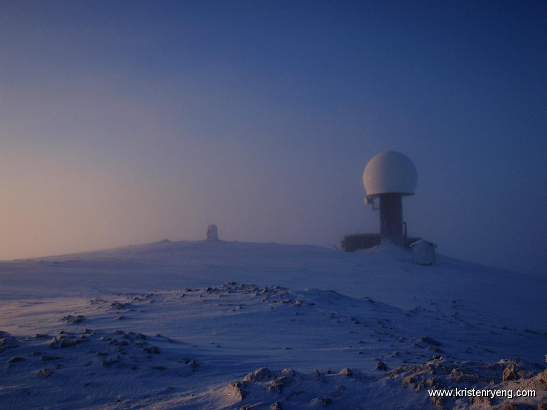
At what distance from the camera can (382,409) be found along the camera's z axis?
3.35m

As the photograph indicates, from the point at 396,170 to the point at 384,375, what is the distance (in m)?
33.3

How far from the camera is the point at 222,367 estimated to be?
15.9 ft

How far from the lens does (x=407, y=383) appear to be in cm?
363

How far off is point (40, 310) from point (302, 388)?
7703 mm

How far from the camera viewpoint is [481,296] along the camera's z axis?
18734mm

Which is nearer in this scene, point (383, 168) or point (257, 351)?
point (257, 351)

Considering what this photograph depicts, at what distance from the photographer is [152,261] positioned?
24.4 metres

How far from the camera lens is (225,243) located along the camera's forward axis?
120 feet

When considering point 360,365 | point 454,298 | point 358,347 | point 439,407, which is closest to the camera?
point 439,407

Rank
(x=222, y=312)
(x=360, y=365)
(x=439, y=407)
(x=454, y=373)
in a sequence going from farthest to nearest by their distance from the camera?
(x=222, y=312), (x=360, y=365), (x=454, y=373), (x=439, y=407)

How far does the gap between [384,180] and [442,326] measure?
27.0 meters

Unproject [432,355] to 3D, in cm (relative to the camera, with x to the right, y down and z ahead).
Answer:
(277, 262, 670)

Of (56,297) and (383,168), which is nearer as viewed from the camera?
(56,297)

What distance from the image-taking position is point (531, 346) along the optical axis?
30.3 feet

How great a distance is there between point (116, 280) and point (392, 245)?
25009 millimetres

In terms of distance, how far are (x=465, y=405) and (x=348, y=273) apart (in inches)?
766

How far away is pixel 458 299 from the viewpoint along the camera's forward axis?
16609 mm

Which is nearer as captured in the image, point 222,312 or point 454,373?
point 454,373

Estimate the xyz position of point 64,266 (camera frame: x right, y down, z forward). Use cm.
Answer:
(-1106, 323, 2036)

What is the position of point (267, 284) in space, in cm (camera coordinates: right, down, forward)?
(-26, 362, 1756)

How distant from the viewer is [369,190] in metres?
36.7

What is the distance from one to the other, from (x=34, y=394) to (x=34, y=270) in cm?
1619
